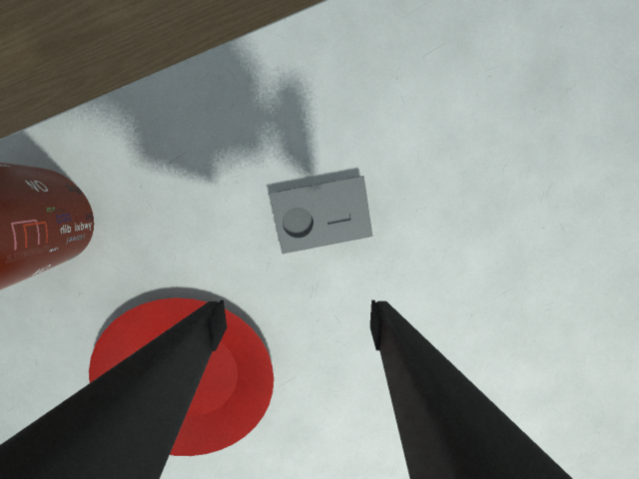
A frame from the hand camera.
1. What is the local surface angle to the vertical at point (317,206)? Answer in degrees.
About 90 degrees.
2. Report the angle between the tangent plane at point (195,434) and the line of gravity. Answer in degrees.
About 75 degrees.
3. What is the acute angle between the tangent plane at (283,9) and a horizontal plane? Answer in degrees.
About 0 degrees.
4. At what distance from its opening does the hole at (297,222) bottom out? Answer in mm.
About 9 millimetres.
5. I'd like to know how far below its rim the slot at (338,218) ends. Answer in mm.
About 3 millimetres.
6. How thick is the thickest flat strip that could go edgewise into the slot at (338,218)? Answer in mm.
About 7 millimetres.
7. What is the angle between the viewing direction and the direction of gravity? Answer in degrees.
About 12 degrees.
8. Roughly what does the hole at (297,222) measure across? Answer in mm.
About 27 millimetres.
